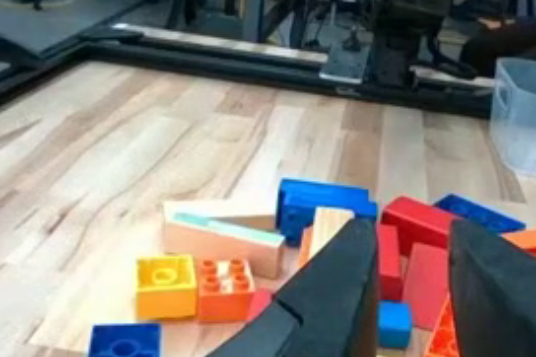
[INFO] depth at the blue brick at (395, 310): 31.6 cm
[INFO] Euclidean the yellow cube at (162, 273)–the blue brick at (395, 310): 11.8 cm
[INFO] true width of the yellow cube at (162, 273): 2.8 cm
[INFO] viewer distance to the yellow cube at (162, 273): 31.9 cm
